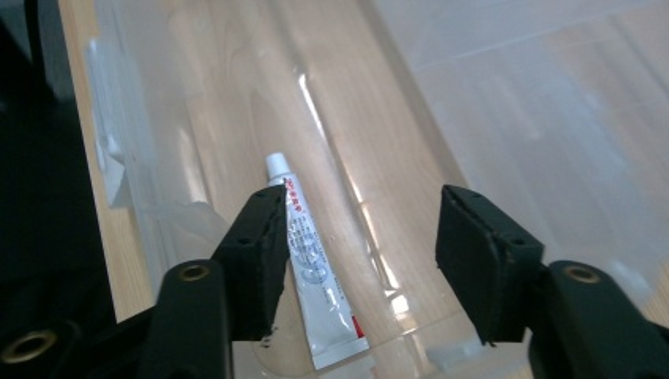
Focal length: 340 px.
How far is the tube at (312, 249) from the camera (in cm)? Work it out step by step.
True span ≈ 12.2 cm
Opposite edges: (292, 172), (342, 359)
Span in pixels = √((342 - 292)² + (359 - 172)²) = 194 px
Depth = focal length · true span / span in pixels = 340 · 12.2 / 194 = 21.4 cm
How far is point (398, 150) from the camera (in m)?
0.251
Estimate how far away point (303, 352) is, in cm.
20.9
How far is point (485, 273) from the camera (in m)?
0.077
